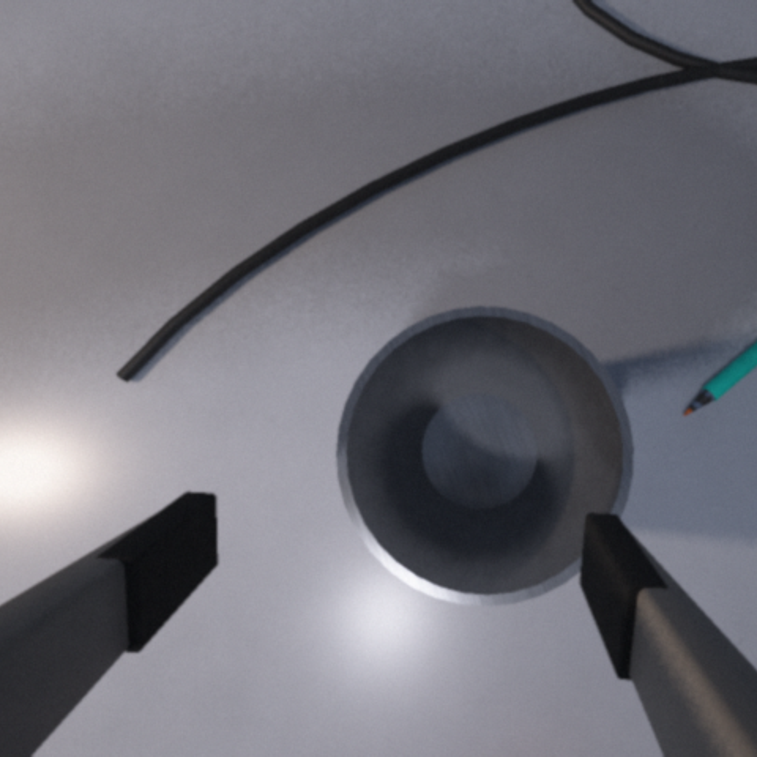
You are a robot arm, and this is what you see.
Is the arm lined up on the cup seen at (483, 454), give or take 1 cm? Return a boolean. False
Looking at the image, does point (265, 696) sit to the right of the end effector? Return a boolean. False
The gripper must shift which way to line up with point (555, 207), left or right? Right, no doubt.
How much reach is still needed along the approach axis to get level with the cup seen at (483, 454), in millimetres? 144 mm from the fingertips.
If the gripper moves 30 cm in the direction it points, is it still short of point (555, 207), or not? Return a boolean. False
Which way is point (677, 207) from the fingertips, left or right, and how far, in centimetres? Just about 12.1 cm right.
